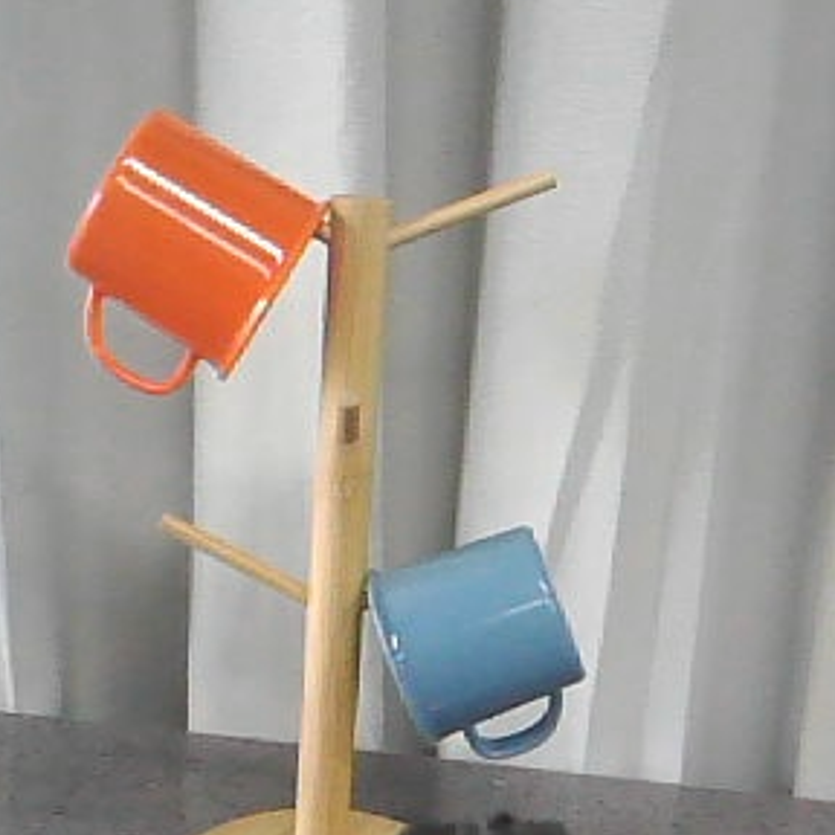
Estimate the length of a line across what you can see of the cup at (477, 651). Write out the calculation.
True size ≈ 6.8 cm
Endpoints: (396, 679), (567, 622)
Size in pixels = √((567 − 396)² + (679 − 622)²) = 180 px
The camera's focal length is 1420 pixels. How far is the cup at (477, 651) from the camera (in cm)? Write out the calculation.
Distance = focal length × true size ÷ size in pixels = 1420 × 6.8 ÷ 180 = 53.6 cm
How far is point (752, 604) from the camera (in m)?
0.716
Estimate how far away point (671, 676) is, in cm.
71.5
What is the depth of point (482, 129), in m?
0.652
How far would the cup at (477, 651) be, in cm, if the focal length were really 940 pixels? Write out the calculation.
Distance = focal length × true size ÷ size in pixels = 940 × 6.8 ÷ 180 = 35.5 cm
